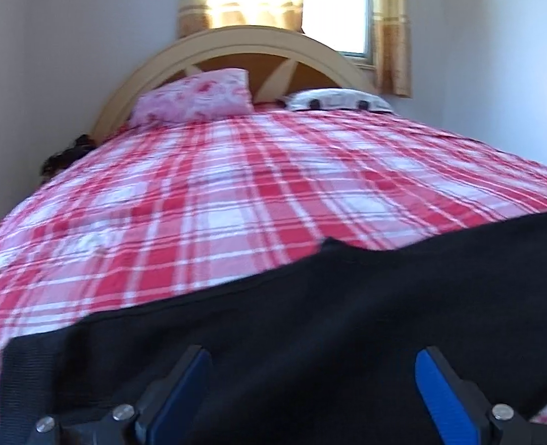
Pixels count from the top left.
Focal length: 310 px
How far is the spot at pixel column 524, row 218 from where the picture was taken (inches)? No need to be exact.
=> 10 inches
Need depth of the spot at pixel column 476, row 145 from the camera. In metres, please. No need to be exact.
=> 0.84 metres
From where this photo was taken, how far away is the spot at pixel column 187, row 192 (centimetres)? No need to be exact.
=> 41 centimetres
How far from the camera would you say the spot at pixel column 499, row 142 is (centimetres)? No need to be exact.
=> 162 centimetres
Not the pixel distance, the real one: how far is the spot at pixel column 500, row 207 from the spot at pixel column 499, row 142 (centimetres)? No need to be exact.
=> 191 centimetres
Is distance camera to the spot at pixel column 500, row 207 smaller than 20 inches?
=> yep
